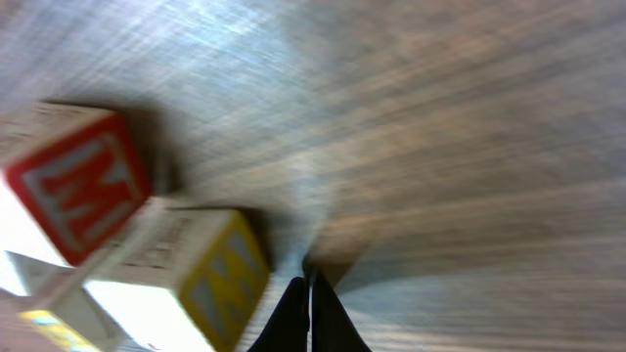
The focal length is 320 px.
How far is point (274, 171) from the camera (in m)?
0.077
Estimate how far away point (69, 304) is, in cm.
10.7
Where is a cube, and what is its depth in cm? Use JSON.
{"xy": [177, 287], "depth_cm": 6.8}
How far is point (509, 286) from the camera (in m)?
0.074
